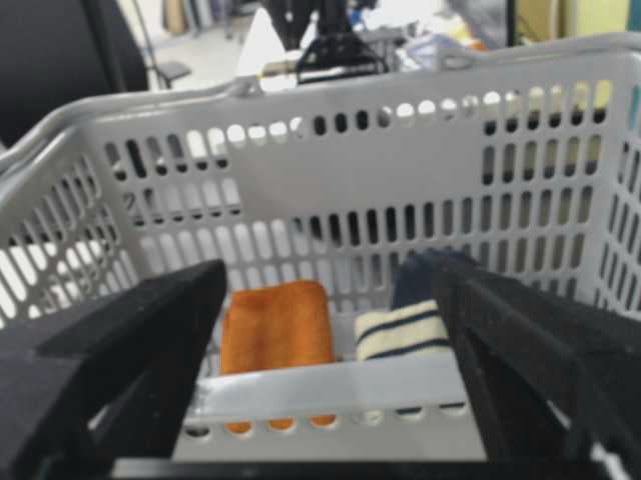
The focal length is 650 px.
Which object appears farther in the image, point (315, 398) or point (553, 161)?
point (553, 161)

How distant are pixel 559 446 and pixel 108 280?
0.37 m

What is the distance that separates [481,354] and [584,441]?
4.5cm

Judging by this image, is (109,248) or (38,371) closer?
(38,371)

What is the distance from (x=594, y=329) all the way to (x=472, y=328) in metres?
0.03

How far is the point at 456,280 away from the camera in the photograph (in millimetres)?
137

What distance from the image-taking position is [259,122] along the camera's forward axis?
398 mm

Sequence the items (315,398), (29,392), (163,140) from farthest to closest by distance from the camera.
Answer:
(163,140)
(315,398)
(29,392)

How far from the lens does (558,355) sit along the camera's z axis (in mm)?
90

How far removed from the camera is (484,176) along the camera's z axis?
1.409 feet

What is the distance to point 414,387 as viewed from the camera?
215 mm

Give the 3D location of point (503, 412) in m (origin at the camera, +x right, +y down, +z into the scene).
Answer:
(0.034, 0.030, 0.120)

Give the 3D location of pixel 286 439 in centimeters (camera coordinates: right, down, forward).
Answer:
(-1.1, 7.3, 24.9)

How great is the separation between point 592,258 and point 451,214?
0.10 meters

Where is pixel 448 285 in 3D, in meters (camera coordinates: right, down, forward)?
(0.029, 0.008, 0.144)

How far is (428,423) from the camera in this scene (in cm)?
23.4

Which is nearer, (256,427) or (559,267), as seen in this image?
(256,427)

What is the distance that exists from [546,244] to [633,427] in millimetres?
387

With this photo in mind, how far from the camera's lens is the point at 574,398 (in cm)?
8.6

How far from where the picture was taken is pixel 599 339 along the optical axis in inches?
3.61

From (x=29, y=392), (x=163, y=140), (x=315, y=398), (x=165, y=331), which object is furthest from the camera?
(x=163, y=140)

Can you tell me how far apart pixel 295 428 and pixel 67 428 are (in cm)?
17.1

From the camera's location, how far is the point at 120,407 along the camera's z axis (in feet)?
0.39
